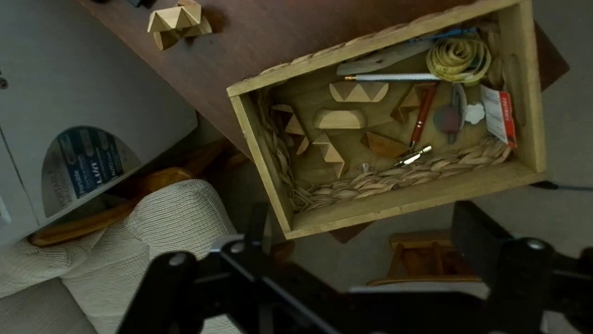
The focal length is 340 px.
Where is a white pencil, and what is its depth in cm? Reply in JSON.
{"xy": [414, 77], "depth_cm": 42.2}
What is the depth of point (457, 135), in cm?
45.4
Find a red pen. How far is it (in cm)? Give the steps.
Location: (429, 96)
Edge pixels: (410, 150), (433, 85)
Size in pixels = sqrt((433 - 410)^2 + (150 - 85)^2) = 69 px
True size: about 9.0 cm
Depth = focal length * true size / size in pixels = 340 * 9.0 / 69 = 44.3 cm
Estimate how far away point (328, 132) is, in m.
0.48
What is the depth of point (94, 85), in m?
0.62
